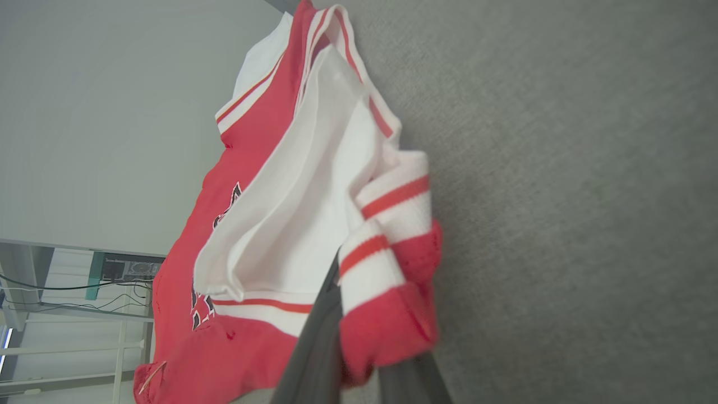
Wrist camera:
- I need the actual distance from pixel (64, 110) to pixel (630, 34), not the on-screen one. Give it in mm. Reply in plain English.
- 849 mm
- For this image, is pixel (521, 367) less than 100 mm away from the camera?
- Yes
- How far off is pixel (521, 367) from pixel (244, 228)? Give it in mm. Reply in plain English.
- I get 114 mm.
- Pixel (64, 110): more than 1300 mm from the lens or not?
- No
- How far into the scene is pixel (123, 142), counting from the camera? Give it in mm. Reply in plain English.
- 629 mm.
